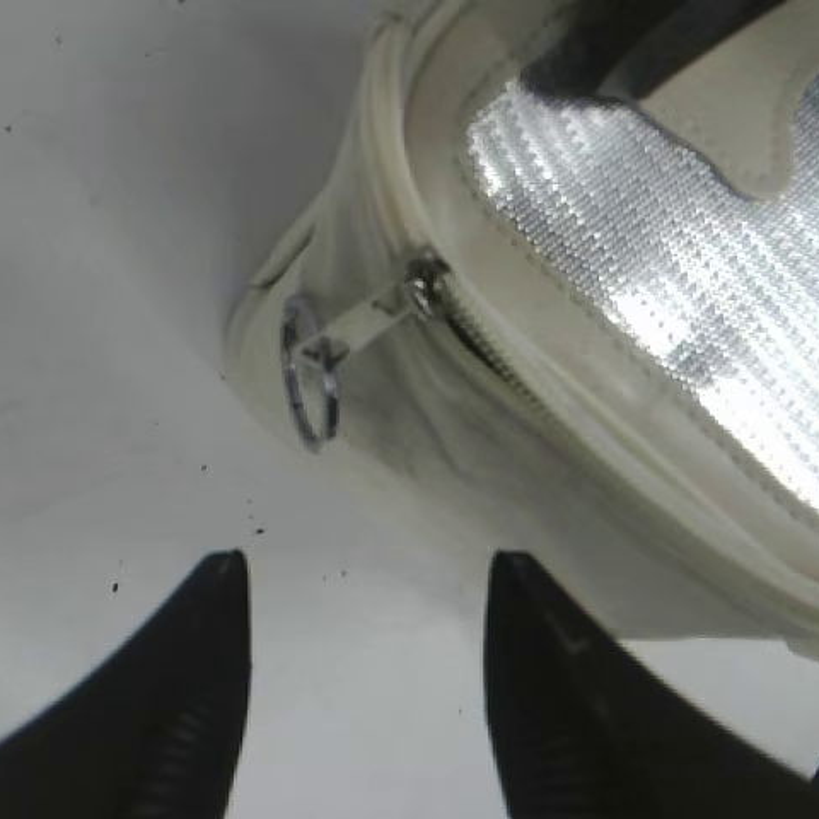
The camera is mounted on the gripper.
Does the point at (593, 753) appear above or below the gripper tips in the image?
below

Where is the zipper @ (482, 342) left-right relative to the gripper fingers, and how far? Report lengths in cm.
right: 1.8

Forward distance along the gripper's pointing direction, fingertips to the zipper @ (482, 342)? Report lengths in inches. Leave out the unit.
1.0

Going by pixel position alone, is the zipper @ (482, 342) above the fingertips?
yes

